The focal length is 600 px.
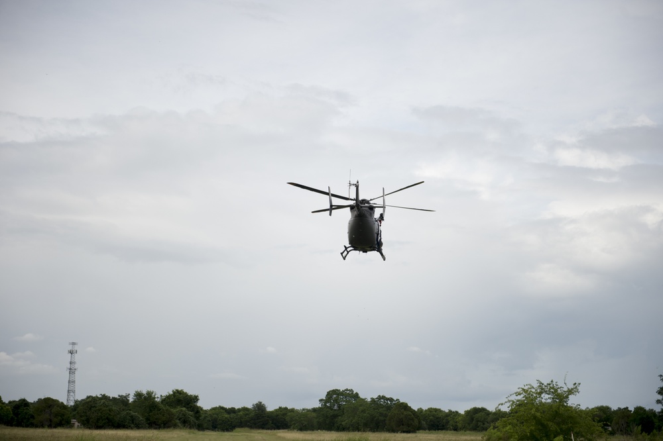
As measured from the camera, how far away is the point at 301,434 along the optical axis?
75.4 metres

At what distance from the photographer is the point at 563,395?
40438 mm

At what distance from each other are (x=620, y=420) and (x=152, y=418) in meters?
60.5

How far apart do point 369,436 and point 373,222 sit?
121ft

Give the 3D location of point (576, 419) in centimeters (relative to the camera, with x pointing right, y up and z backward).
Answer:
(1625, -1321, -3947)

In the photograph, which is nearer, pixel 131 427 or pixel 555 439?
pixel 555 439

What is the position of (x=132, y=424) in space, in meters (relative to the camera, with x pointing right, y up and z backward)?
(-22.73, -23.42, -68.12)

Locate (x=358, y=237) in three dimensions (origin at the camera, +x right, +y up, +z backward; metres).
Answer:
(1.73, -1.09, -38.44)

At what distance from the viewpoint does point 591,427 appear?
39656 millimetres

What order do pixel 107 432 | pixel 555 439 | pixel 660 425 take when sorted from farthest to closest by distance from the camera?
pixel 660 425, pixel 107 432, pixel 555 439

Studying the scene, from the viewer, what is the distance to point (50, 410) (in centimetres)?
6812

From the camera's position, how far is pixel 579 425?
3956cm

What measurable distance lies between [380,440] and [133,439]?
2297cm

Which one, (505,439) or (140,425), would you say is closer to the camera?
(505,439)

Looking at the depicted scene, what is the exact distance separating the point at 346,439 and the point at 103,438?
70.9 feet

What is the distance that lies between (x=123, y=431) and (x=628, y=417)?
63.4m

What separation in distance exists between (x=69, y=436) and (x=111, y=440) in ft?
16.7

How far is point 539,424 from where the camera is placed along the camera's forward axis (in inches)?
1566

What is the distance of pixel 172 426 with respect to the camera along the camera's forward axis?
75.6 metres

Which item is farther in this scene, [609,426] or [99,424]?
[609,426]

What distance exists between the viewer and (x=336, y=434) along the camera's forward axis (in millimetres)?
71312

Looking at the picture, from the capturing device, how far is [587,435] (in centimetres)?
3956

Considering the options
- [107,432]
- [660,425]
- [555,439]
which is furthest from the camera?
[660,425]
